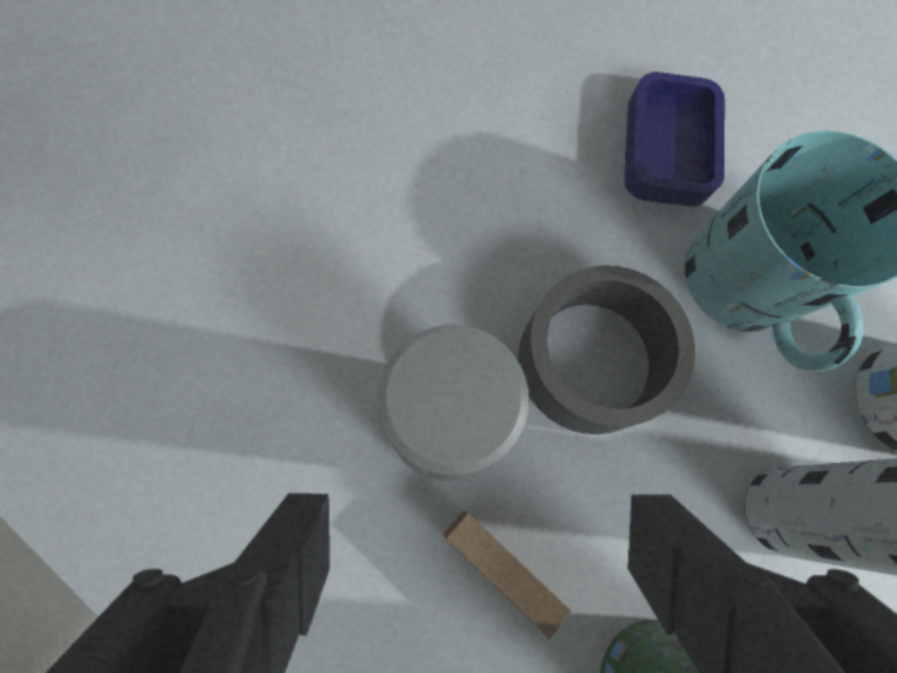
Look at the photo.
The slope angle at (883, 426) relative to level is 90°.
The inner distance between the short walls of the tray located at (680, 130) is 8 cm.
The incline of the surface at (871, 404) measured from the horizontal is 90°.
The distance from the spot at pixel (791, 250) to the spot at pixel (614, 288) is 14 cm.
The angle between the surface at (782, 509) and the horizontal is 90°.
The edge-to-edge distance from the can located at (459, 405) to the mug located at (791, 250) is 15 cm.
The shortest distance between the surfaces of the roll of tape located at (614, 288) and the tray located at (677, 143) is 8 cm.
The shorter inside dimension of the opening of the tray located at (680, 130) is 5 cm.
